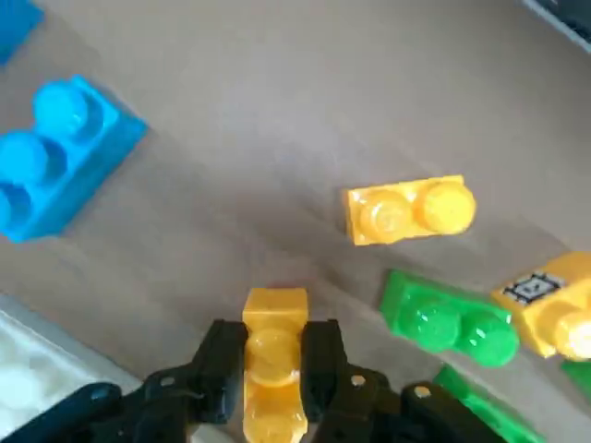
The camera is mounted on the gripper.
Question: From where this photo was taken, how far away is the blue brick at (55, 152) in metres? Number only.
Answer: 0.182

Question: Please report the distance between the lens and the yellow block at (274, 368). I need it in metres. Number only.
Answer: 0.135

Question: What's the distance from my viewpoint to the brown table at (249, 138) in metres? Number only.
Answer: 0.226

